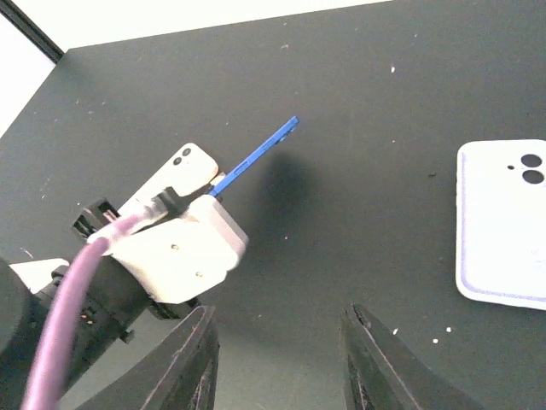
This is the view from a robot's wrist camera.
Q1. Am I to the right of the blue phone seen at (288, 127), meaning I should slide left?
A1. no

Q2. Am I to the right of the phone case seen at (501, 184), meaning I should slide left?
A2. no

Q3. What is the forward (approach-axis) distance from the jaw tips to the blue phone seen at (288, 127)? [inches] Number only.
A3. 13.0

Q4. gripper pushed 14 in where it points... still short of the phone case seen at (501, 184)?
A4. no

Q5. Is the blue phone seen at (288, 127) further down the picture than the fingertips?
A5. no

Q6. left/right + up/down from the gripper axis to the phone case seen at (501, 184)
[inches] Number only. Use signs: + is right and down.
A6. (7.9, 1.6)

